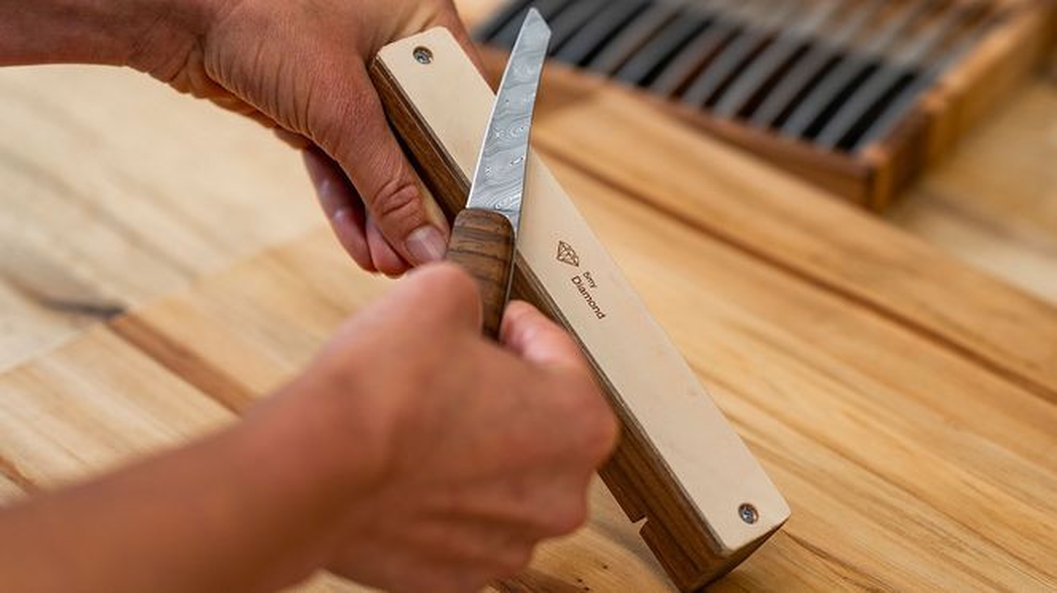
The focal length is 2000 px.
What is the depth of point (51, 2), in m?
0.994
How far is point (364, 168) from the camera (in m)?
0.947
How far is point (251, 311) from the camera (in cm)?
109.6
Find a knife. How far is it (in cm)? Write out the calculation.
Position in the image: (502, 177)
Edges: (487, 333), (534, 8)
Span in the image = √((534 - 487)² + (333 - 8)²) = 328 px
Physical span ≈ 14.5 cm
Distance = focal length × physical span / span in the image = 2000 × 14.5 / 328 = 88.4 cm
